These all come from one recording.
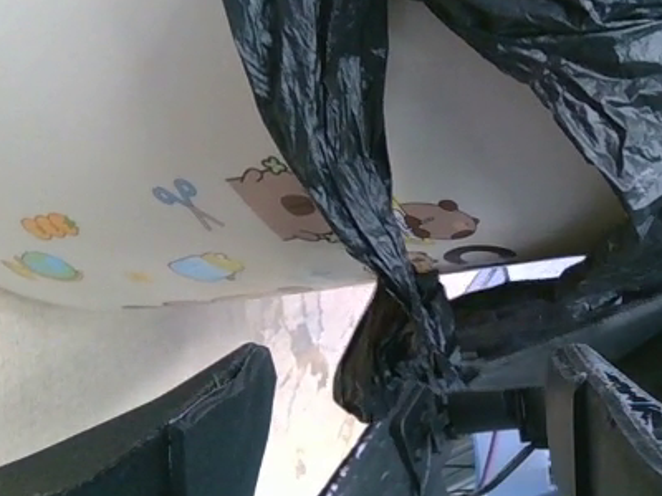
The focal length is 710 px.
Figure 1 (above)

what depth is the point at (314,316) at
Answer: about 47.4 cm
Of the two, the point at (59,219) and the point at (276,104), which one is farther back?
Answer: the point at (59,219)
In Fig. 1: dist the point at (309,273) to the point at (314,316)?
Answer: about 25.8 cm
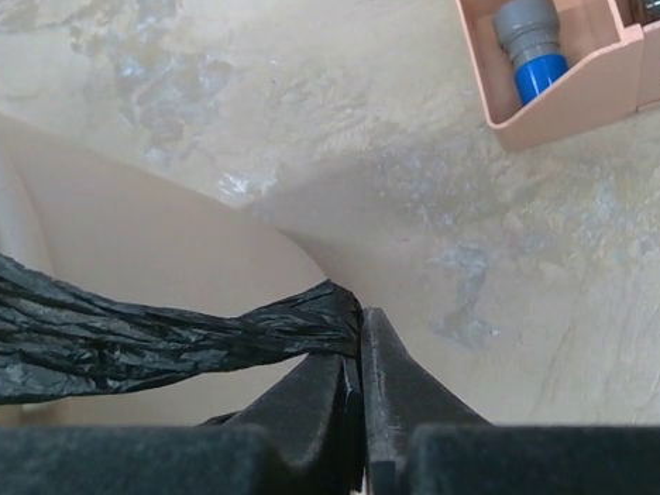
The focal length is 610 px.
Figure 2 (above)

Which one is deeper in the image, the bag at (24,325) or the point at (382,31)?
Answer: the point at (382,31)
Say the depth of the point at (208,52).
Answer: about 42.8 cm
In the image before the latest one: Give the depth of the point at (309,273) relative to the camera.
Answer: about 21.8 cm
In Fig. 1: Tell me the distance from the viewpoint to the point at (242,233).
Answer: about 20.4 cm
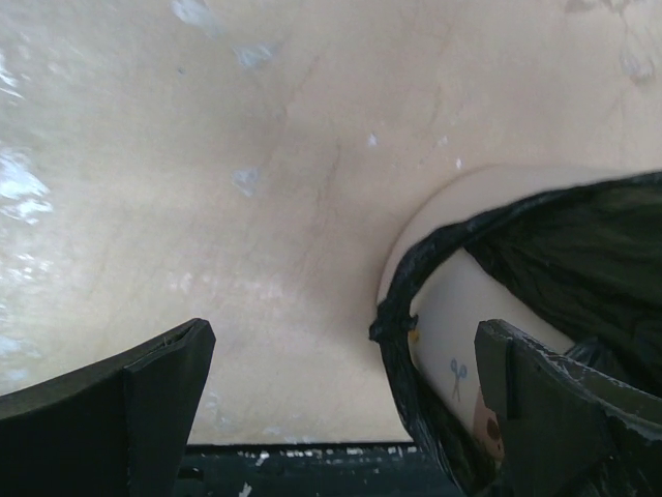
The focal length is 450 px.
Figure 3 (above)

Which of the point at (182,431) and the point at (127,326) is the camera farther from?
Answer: the point at (127,326)
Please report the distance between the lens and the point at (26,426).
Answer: about 7.6 cm
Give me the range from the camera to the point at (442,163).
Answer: about 31.2 cm
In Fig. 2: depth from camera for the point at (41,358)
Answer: about 13.0 cm
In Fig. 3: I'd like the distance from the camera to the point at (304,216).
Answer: about 28.7 cm
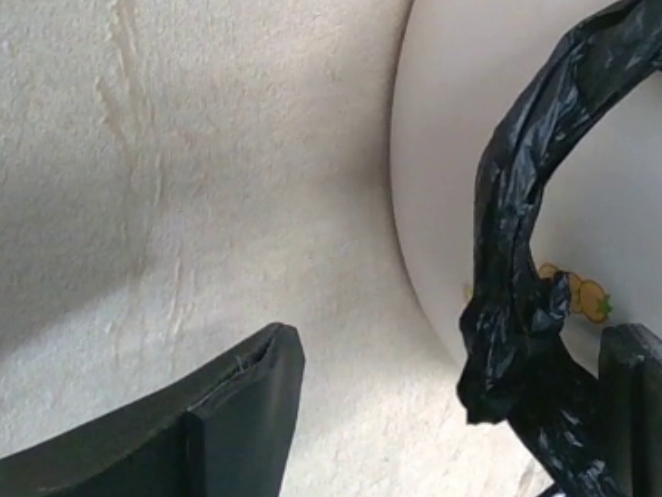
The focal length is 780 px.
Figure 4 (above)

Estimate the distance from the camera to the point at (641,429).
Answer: about 12.4 cm
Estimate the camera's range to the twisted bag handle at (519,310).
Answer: about 13.7 cm
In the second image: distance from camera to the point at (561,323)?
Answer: about 30.7 cm
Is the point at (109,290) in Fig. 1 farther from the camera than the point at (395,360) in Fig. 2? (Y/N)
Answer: Y
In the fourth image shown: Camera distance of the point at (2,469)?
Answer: about 9.1 cm
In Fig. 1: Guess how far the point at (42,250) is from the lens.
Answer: about 23.6 cm
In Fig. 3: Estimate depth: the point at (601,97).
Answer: about 34.7 cm
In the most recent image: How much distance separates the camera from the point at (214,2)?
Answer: about 16.5 cm
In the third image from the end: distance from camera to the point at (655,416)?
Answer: about 28.4 cm
